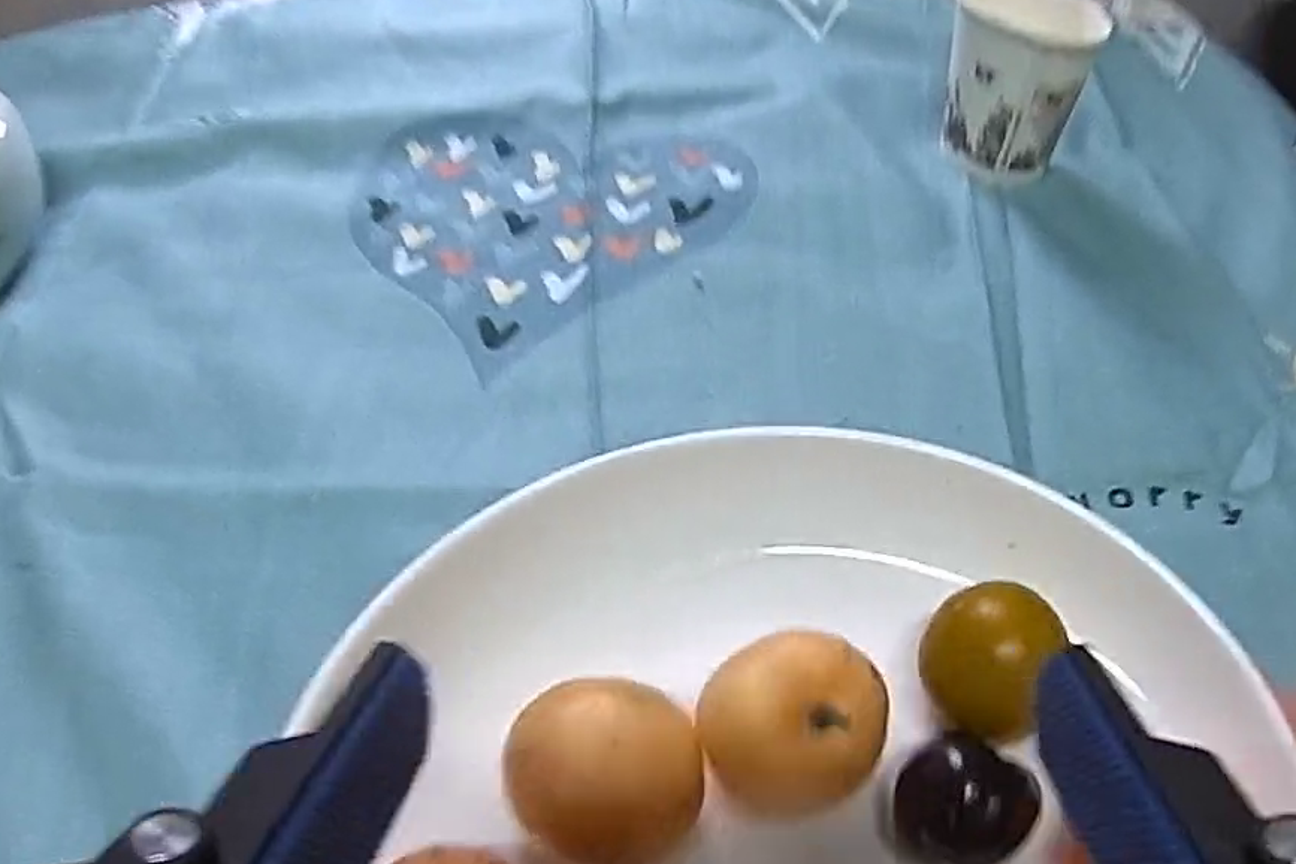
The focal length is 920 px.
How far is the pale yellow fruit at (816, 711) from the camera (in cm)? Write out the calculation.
Real size ≈ 4.4 cm
Edge pixels: (710, 765), (882, 678)
Size in pixels = √((882 − 710)² + (765 − 678)²) = 193 px
Distance = focal length × real size ÷ size in pixels = 920 × 4.4 ÷ 193 = 21.0 cm
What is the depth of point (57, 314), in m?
0.296
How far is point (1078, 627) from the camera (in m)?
0.235
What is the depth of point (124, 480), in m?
0.253
